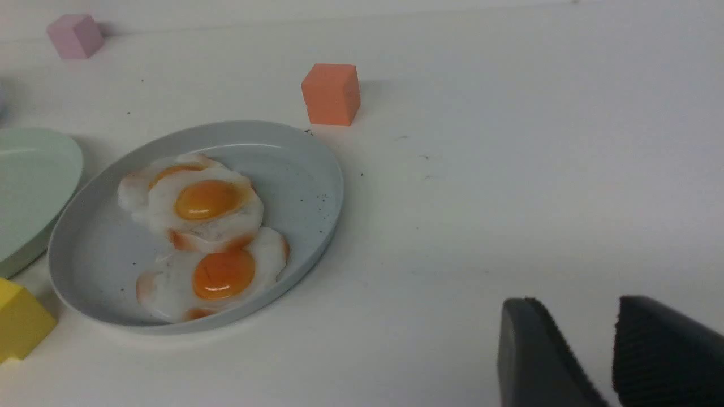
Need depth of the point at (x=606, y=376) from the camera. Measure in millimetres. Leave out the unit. 241
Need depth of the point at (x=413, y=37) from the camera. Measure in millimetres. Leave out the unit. 518
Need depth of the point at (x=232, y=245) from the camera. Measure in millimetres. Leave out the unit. 311
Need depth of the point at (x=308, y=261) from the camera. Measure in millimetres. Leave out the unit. 301
